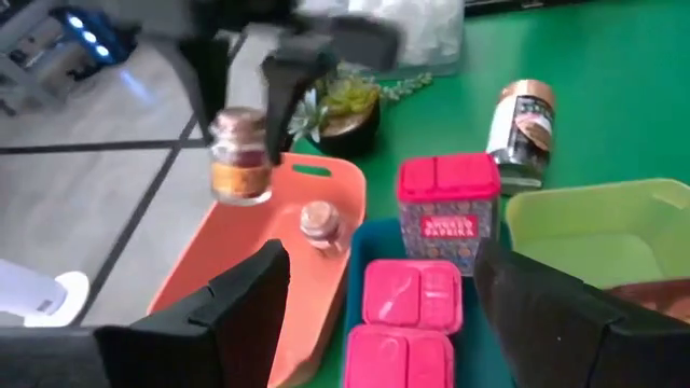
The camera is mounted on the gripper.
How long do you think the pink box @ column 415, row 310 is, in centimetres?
6.6 cm.
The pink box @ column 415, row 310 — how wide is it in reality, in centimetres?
4.4 cm.
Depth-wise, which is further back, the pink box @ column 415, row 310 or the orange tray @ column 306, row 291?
The orange tray.
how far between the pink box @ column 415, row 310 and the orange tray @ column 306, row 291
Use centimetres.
14.8 cm.
